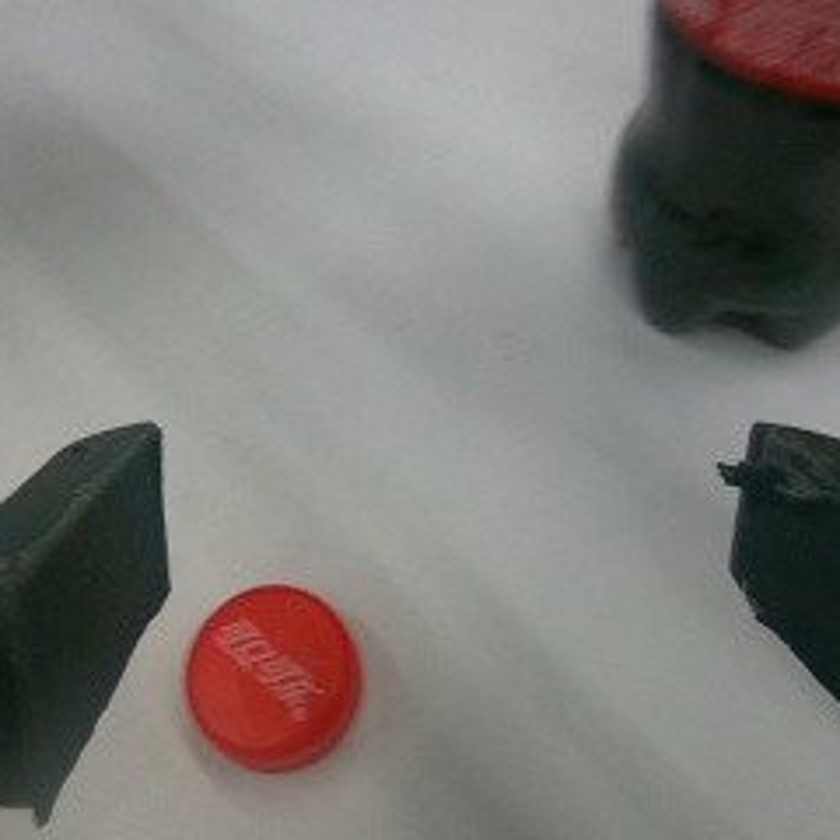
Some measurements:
3D distance between the cap located at column 274, row 677 and the bottle located at column 775, row 194 - 11.8 cm
grip width for the cap - 3.0 cm
